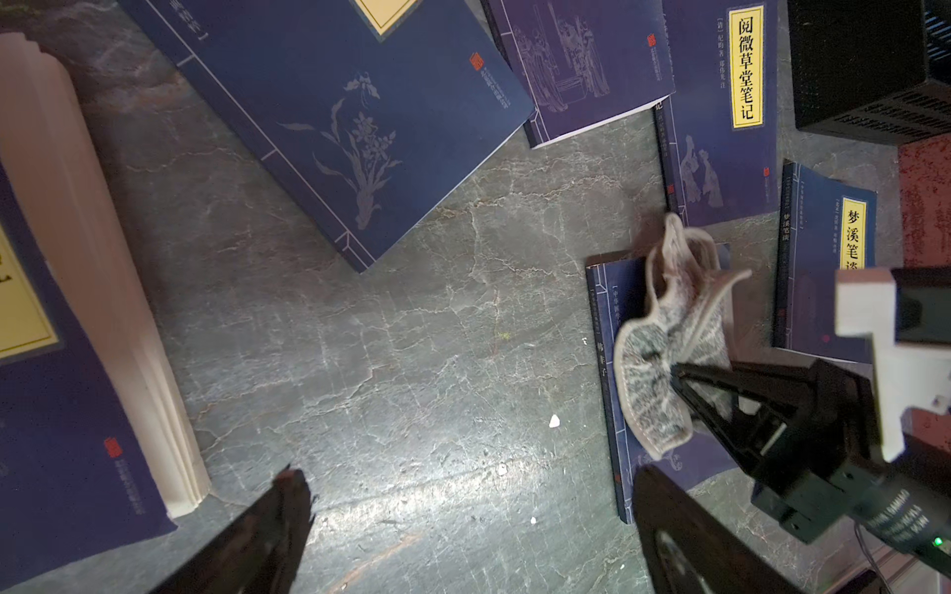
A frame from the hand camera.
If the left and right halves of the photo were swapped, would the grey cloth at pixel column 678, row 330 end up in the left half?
yes
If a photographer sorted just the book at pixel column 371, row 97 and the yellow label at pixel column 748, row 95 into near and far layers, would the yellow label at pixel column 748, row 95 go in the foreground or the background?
the background
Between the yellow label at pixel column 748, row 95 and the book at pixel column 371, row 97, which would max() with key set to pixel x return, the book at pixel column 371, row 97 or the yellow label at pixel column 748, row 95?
the yellow label
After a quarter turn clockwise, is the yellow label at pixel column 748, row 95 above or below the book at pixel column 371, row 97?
below
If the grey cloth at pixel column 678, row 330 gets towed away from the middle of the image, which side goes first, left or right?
right
